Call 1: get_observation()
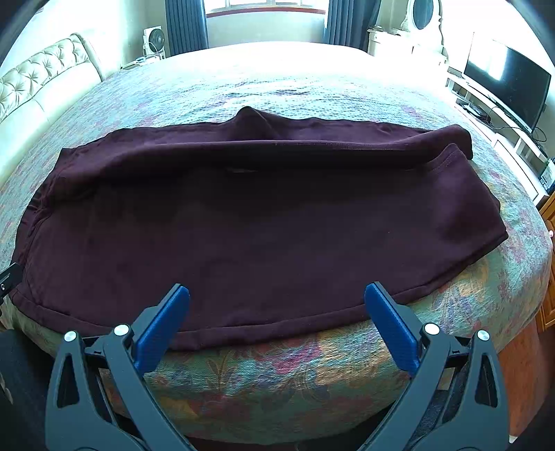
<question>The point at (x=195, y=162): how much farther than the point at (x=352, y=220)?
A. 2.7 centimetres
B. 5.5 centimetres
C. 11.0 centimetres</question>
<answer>A</answer>
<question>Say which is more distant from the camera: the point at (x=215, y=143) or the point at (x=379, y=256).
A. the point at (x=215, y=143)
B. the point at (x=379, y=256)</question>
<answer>A</answer>
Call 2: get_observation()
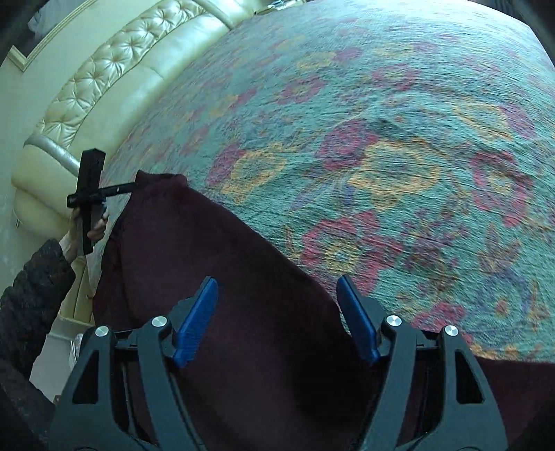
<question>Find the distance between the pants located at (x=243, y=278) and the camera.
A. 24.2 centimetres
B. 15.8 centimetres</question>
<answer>B</answer>
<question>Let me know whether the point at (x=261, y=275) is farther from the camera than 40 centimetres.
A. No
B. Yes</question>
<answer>A</answer>
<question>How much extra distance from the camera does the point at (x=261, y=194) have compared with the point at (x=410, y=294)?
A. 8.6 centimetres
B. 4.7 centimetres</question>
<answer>A</answer>
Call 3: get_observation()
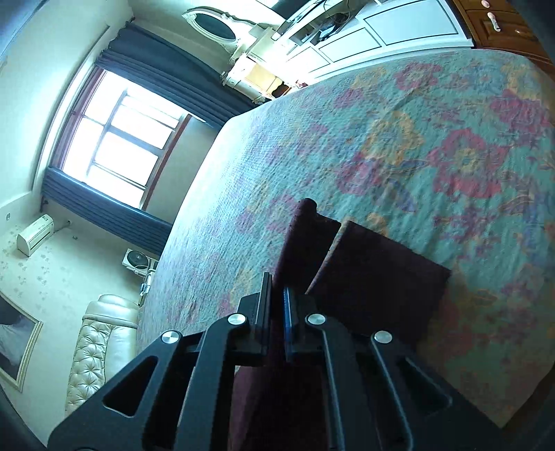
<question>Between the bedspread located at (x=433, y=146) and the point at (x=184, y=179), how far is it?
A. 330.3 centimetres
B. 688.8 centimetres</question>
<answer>A</answer>
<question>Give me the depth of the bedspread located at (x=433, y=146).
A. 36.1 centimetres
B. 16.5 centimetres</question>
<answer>B</answer>
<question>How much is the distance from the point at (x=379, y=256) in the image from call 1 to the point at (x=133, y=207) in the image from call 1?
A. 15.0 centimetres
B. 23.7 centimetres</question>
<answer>B</answer>
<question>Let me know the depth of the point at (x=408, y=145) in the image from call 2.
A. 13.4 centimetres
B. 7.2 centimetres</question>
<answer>A</answer>
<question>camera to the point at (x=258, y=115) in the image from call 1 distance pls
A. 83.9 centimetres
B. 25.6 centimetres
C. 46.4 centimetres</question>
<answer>B</answer>
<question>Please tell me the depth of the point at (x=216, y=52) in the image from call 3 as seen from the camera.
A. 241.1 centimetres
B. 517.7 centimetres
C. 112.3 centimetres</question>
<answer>A</answer>
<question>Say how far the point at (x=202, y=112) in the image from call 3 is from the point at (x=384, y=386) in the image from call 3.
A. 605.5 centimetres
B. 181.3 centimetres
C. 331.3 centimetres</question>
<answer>C</answer>
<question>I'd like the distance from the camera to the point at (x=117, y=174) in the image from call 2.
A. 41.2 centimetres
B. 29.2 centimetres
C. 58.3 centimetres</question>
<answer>C</answer>
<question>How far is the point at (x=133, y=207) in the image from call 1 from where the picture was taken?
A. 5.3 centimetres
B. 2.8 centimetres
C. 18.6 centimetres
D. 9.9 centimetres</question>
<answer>C</answer>
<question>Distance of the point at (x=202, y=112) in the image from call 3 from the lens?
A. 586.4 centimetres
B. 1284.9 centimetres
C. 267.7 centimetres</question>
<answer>C</answer>
